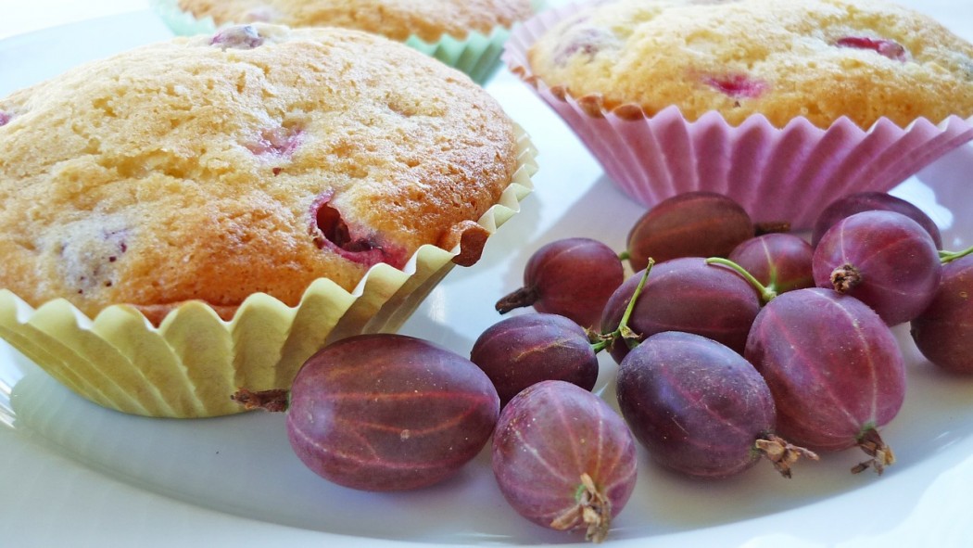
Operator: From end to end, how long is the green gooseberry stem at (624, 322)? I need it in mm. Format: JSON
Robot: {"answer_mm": 13}
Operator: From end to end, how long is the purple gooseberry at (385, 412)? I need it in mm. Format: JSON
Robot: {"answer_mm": 28}
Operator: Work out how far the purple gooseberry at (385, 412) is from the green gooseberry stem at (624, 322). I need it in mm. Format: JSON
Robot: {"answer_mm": 32}
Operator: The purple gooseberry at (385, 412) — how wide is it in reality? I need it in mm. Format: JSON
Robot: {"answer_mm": 17}
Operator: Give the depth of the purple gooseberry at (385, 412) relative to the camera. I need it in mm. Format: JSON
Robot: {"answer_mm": 127}
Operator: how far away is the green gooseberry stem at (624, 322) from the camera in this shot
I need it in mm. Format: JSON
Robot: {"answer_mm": 142}
